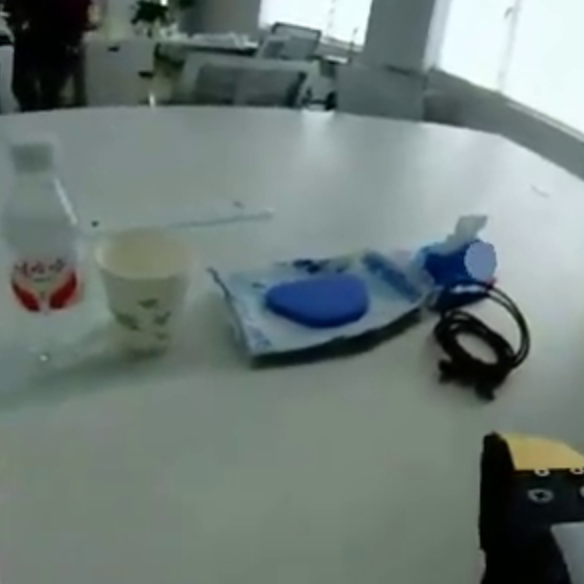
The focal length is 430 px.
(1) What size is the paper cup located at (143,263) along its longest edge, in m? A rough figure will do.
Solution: Roughly 0.10 m.
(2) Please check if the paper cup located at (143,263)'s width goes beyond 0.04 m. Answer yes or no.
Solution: yes
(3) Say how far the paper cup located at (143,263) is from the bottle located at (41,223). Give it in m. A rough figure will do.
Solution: About 0.09 m apart.
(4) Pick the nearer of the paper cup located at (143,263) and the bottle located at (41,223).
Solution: The bottle is the nearer one.
